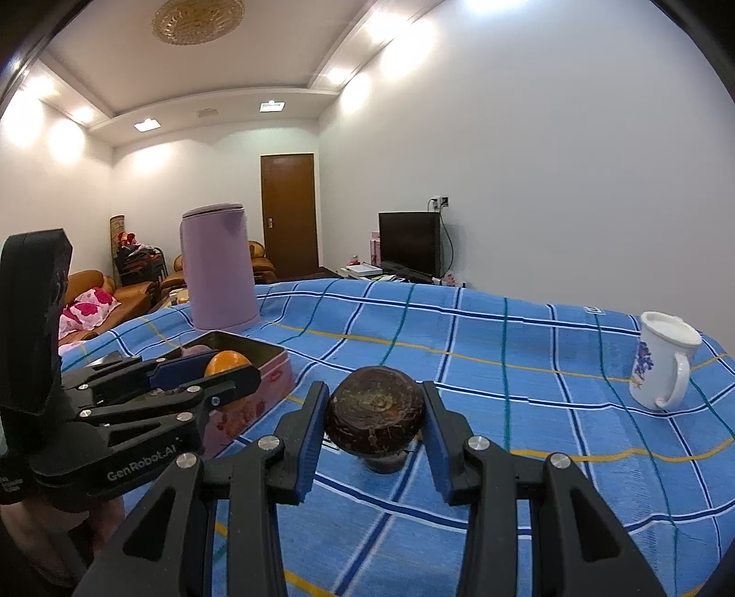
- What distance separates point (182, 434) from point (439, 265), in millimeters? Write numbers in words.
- One thousand eight hundred sixty-one millimetres.
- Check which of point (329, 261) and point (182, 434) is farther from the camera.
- Point (329, 261).
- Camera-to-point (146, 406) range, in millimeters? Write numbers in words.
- Ninety-one millimetres.
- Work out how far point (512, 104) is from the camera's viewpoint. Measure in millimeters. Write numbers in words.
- One thousand eighty-five millimetres.
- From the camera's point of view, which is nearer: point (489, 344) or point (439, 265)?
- Point (489, 344).
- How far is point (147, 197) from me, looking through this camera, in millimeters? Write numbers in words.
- Three thousand fifty-three millimetres.
